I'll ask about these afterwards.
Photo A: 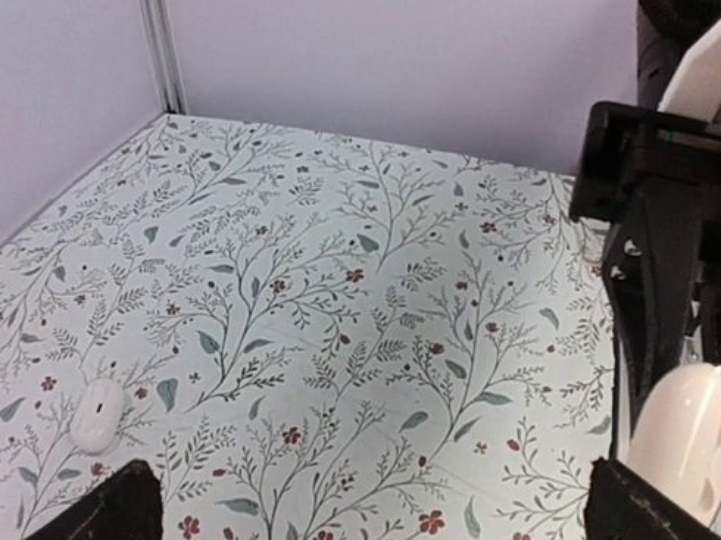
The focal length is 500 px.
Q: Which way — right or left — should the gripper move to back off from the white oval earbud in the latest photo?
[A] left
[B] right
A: A
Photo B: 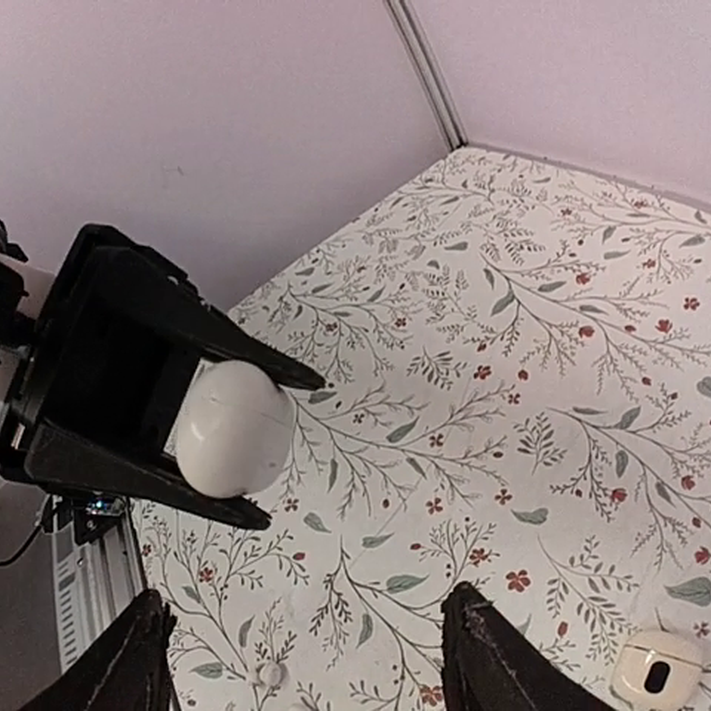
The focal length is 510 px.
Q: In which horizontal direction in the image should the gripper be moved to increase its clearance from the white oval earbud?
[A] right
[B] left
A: A
